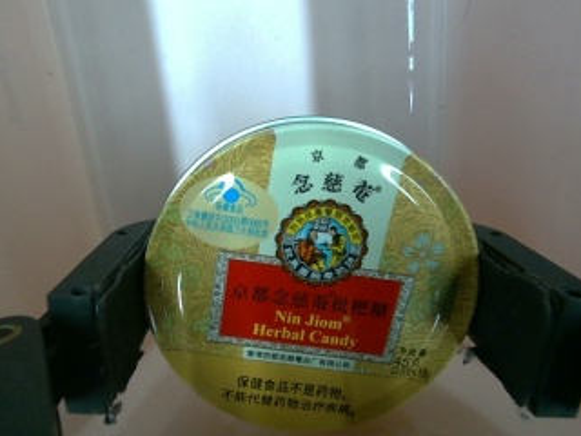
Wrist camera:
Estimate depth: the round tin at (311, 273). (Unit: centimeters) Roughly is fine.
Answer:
Depth: 7cm.
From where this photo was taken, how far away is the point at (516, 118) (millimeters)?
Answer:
It's 165mm away.
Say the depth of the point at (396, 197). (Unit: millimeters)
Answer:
Estimated at 68mm.
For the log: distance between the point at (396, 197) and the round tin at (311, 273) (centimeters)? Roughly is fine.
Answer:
Around 2cm, point to point.
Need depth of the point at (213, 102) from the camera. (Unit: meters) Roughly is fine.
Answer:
It's roughly 0.15m from the lens.
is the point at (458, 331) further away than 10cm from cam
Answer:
no
